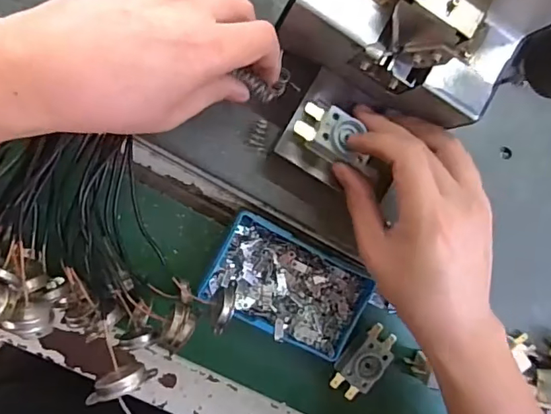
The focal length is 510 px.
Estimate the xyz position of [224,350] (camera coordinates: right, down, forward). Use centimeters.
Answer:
(-3.8, 10.7, 38.0)

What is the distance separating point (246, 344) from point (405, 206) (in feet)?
0.571

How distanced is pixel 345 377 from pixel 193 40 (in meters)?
0.269

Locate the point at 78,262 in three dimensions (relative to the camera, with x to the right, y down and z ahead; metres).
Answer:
(-0.130, 0.036, 0.334)

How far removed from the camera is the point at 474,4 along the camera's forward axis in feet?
0.851

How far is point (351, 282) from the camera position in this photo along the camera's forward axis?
0.379 metres

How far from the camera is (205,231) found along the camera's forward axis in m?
0.375

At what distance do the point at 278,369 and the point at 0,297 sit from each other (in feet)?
0.689

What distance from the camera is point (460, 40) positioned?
265 millimetres

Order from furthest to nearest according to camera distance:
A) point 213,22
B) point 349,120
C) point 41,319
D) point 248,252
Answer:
point 248,252 > point 349,120 > point 41,319 > point 213,22

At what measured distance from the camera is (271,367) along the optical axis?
0.387 m

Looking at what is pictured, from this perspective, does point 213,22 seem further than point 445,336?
No

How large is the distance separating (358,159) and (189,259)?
145 mm

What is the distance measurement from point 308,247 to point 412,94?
130mm

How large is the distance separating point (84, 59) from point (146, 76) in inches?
1.07

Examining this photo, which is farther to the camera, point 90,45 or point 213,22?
point 213,22

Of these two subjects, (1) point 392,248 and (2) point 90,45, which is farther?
(1) point 392,248

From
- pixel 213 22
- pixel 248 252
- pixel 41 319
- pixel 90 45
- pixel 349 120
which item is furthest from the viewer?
pixel 248 252

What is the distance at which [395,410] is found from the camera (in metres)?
0.417

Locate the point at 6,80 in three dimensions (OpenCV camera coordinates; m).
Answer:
(-0.114, -0.054, 0.215)

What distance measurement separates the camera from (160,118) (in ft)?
0.832

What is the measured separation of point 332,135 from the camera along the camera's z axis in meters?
0.314

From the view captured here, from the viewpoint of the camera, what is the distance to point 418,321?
295 mm
